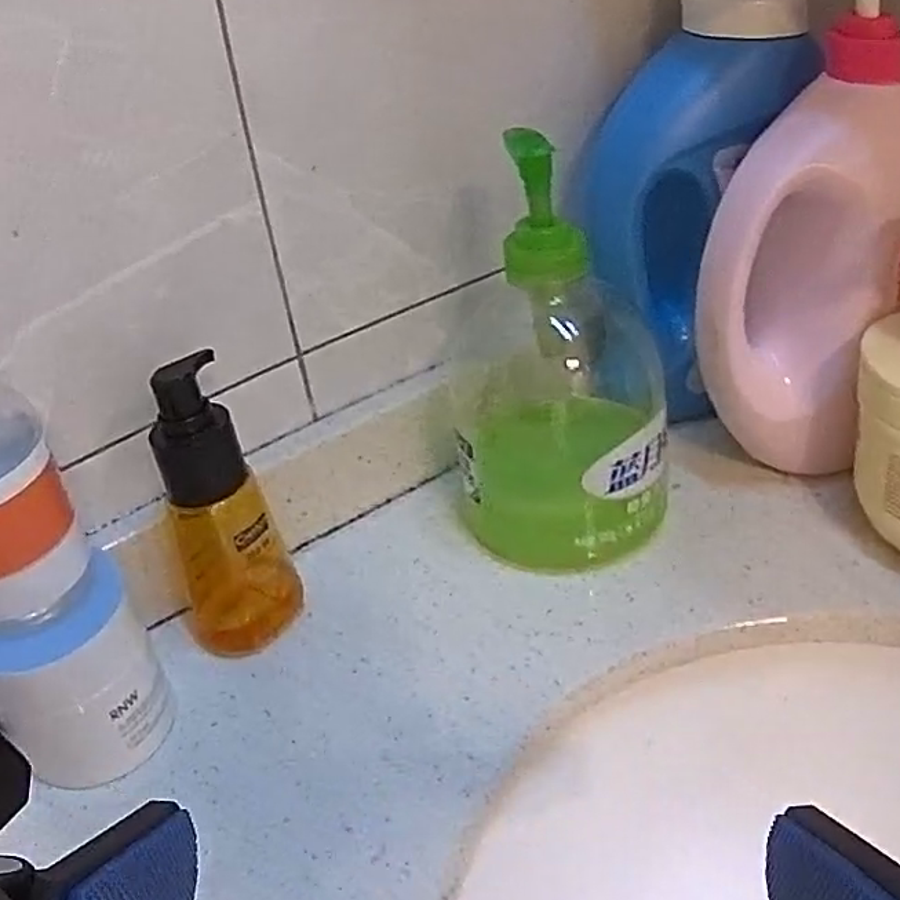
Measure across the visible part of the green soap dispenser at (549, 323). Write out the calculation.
Physical size ≈ 16.7 cm
Edge pixels: (530, 129), (574, 568)
Size in the image = √((574 - 530)² + (568 - 129)²) = 441 px
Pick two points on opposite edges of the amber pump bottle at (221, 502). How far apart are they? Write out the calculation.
Physical size ≈ 3.4 cm
Edge pixels: (169, 513), (261, 494)
Size in the image = √((261 - 169)² + (513 - 494)²) = 94 px
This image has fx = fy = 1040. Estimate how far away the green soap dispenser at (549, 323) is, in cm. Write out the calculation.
Depth = focal length · physical size / size in the image = 1040 · 16.7 / 441 = 39.4 cm
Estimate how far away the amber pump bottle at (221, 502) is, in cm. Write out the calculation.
Depth = focal length · physical size / size in the image = 1040 · 3.4 / 94 = 37.6 cm
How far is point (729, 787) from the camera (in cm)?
36.3
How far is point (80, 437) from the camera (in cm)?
36.9
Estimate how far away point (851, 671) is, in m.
0.383
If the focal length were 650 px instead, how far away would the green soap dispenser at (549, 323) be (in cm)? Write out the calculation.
Depth = focal length · physical size / size in the image = 650 · 16.7 / 441 = 24.6 cm
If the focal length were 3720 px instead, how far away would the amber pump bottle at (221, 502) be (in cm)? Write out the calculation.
Depth = focal length · physical size / size in the image = 3720 · 3.4 / 94 = 134.6 cm
